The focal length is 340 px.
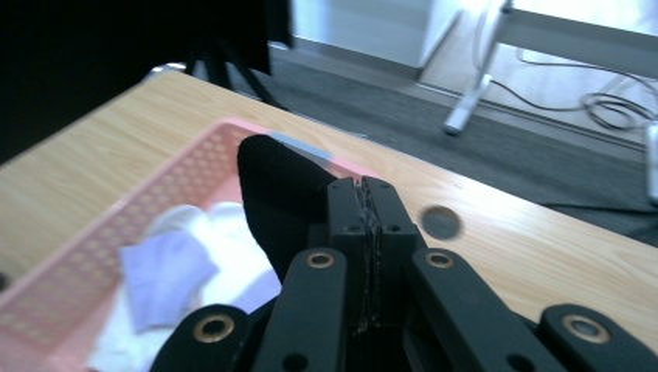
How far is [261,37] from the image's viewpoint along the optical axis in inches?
55.63

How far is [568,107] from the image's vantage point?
5.066 ft

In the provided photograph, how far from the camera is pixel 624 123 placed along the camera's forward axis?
1.479 m

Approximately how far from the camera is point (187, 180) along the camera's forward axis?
1.225 feet

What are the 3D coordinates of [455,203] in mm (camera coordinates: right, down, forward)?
(156, 22, 413)

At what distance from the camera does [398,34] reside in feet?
5.188

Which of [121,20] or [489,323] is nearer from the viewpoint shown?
[489,323]

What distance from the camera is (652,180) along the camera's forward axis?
121.9cm

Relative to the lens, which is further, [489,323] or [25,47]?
[25,47]

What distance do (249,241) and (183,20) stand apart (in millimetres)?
1268

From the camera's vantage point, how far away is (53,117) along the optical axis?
106.6 cm

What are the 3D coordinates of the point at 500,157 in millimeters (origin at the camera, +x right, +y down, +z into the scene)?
(692, -114, 1351)

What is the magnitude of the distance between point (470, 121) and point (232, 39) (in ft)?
3.595

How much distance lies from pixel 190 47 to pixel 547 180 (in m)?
1.524

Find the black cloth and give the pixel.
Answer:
(280, 186)

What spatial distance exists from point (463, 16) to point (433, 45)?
62.3 cm

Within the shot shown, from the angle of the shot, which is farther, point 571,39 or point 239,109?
point 571,39

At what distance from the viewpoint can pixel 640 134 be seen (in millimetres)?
1432
